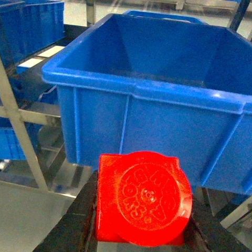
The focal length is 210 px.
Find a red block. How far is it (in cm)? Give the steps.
Pixel: (143, 198)
Edge pixels: (97, 196), (192, 201)
Span in the image = √((192 − 97)² + (201 − 196)²) = 95 px
True span ≈ 3.1 cm
Distance from the camera = focal length × true span ÷ span in the image = 210 × 3.1 ÷ 95 = 6.9 cm
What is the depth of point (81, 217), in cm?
6.5
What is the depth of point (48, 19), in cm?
88.9
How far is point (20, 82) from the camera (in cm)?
49.9
